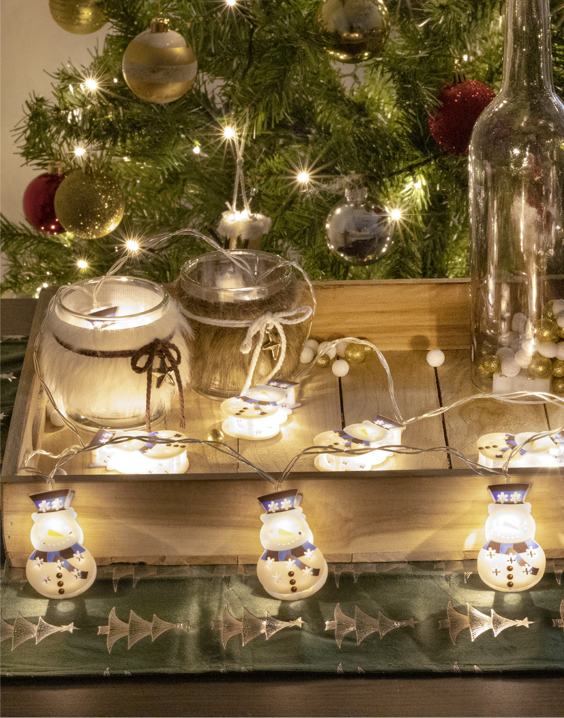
Estimate depth: the silver mirrored bauble located at 357,229. Roughly is fine.
102 cm
Depth check: is the matte gold bauble located at 159,64 in front of the point at 312,563 from the camera's point of view?
nope
Out of the point at 311,614 and the point at 555,352, which one is the farther away?
the point at 555,352
The point at 442,82 — depth? Roughly is fine.
103 cm
I'd like the distance from the camera to the dark red bauble located at 458,114. Roughly is fine.
100 cm
the depth at the glass candle holder located at 114,352? Roughly is fine.
89 cm
